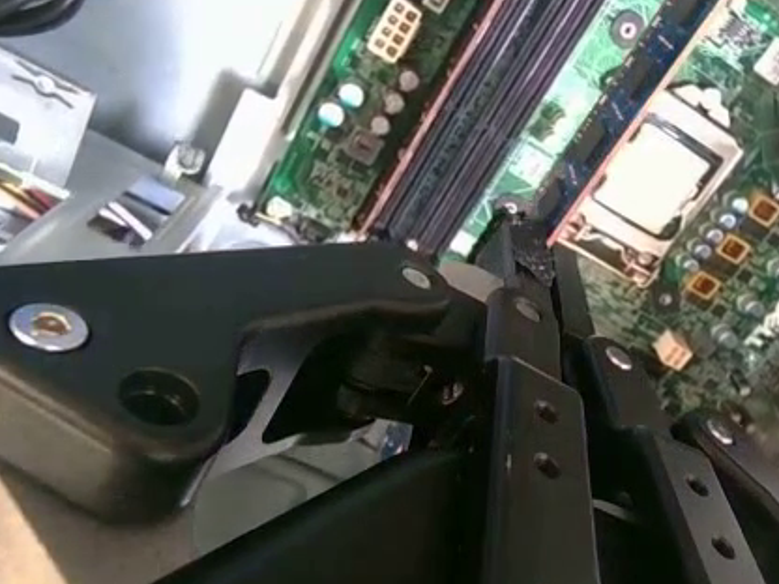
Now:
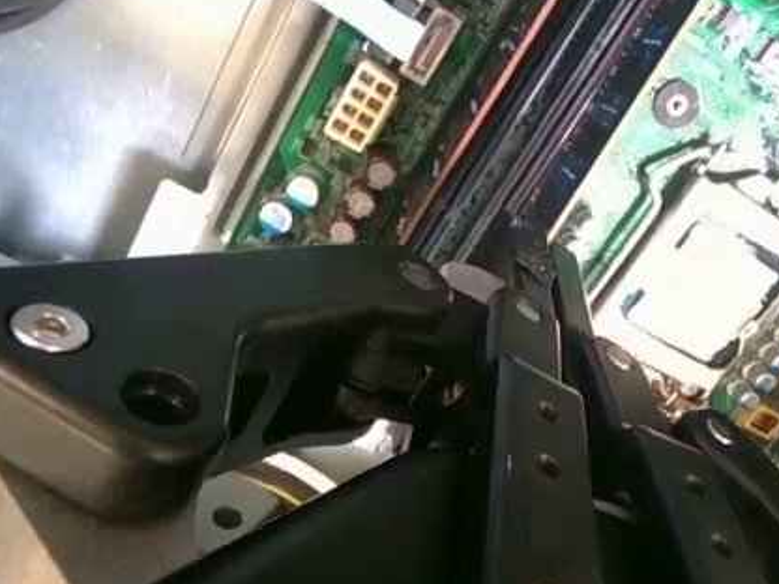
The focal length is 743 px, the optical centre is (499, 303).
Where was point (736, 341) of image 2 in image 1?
[679, 218]
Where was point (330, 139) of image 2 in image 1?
[372, 54]
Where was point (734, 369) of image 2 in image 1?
[680, 243]
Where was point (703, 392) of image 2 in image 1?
[655, 259]
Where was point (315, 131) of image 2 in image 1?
[360, 50]
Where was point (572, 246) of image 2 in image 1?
[551, 140]
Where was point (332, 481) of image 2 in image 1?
hidden
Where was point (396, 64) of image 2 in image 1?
out of view
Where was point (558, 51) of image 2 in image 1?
out of view
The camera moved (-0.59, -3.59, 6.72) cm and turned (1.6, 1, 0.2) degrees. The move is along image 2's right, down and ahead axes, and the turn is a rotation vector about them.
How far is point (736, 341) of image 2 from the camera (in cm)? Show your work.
Match in image 1: (679, 218)
Lens distortion: small
Without the rotation = (679, 218) rotated by (-1.6, -1, -0.2) degrees = (665, 239)
Disparity in y = 239 - 341 = -102 px
Pixels from centre = 239 - 303 = -64 px
Depth = (focal length × move down - pixels from centre × move ahead) / disparity = (743 × (-3.59) - (-64) × 6.72) / (-102) = (-2667.37 - (-430.08)) / (-102) = -2237.29 / (-102) = 21.9 cm
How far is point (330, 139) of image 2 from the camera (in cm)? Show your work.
Match in image 1: (372, 54)
Lens distortion: small
Without the rotation = (372, 54) rotated by (-1.6, -1, -0.2) degrees = (359, 77)
Disparity in y = 77 - 139 = -62 px
Pixels from centre = 77 - 303 = -226 px
Depth = (focal length × move down - pixels from centre × move ahead) / disparity = (743 × (-3.59) - (-226) × 6.72) / (-62) = (-2667.37 - (-1518.72)) / (-62) = -1148.65 / (-62) = 18.5 cm
